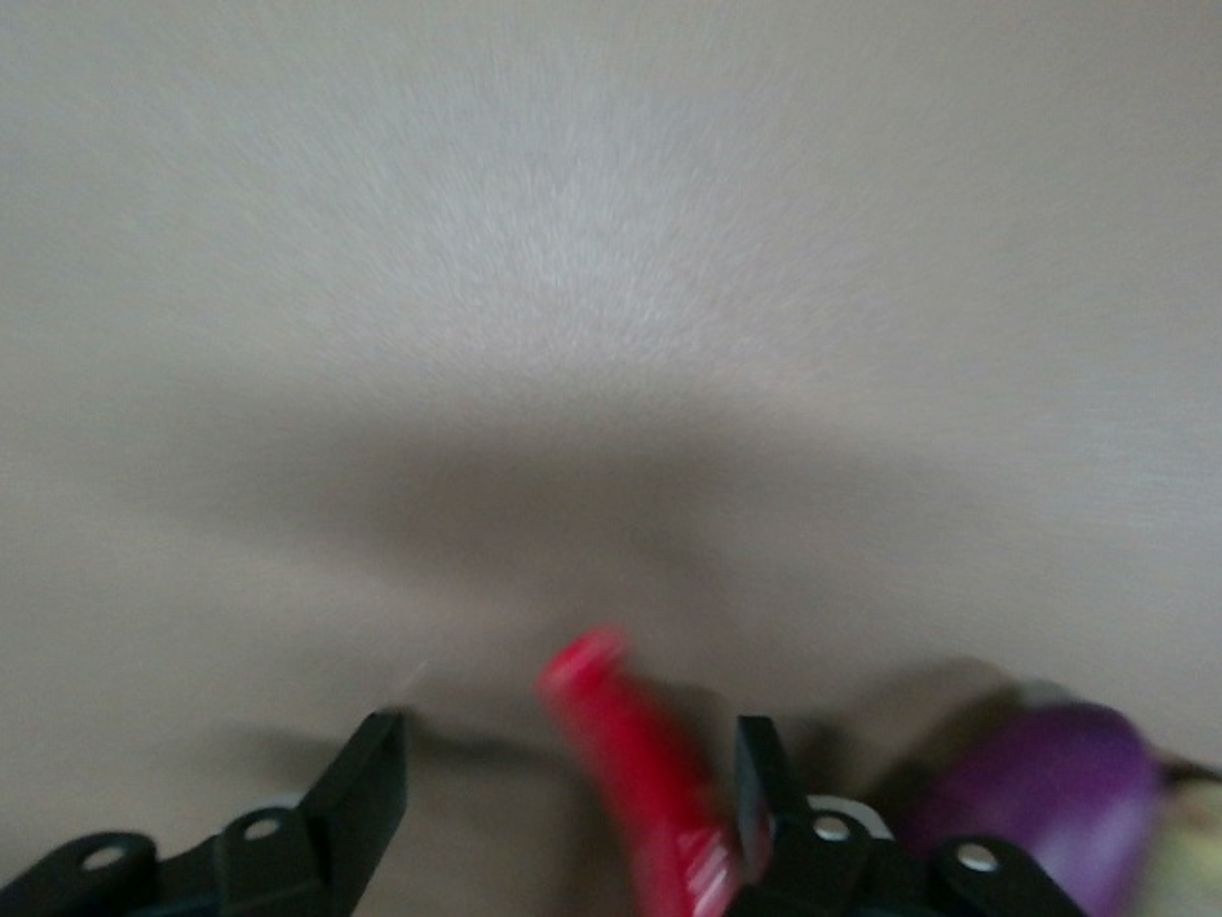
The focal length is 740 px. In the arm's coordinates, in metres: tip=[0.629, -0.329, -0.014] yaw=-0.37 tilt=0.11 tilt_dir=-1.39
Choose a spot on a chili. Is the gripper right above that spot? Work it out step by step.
Chili: at (640, 774)
Going straight down, the gripper lands at: (570, 746)
Error right in the picture ~ 0.013 m
Error up in the picture ~ 0.010 m, ignoring height (the point only appears below the landing spot because of the viewpoint)
Picture right, in the arm's axes = (cos(yaw), sin(yaw)) = (cos(-0.37), sin(-0.37)) = (0.932, -0.362)
Picture up, in the arm's axes = (-sin(yaw), cos(yaw)) = (0.362, 0.932)
Move = error right * picture right + error up * picture up = 0.013 * (0.932, -0.362) + 0.010 * (0.362, 0.932) = (0.016, 0.005) m
New position = tip + move = (0.629, -0.329) + (0.016, 0.005) = (0.645, -0.324) m
Distance to move = sqrt(0.016**2 + 0.005**2) = 0.017 m
Lined up (within 0.02 m)? 0.017 < 0.02, so yes
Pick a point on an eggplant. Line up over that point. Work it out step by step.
Eggplant: at (1041, 803)
Going straight down, the gripper lands at: (570, 746)
Error right in the picture ~ 0.086 m
Error up in the picture ~ 0.005 m, ignoring height (the point only appears below the landing spot because of the viewpoint)
Picture right, in the arm's axes = (cos(yaw), sin(yaw)) = (cos(-0.37), sin(-0.37)) = (0.932, -0.362)
Picture up, in the arm's axes = (-sin(yaw), cos(yaw)) = (0.362, 0.932)
Move = error right * picture right + error up * picture up = 0.086 * (0.932, -0.362) + 0.005 * (0.362, 0.932) = (0.082, -0.026) m
New position = tip + move = (0.629, -0.329) + (0.082, -0.026) = (0.711, -0.355) m
Distance to move = sqrt(0.082**2 + (-0.026)**2) = 0.086 m
Lined up before moving (within 0.02 m)? 0.086 >= 0.02, so no
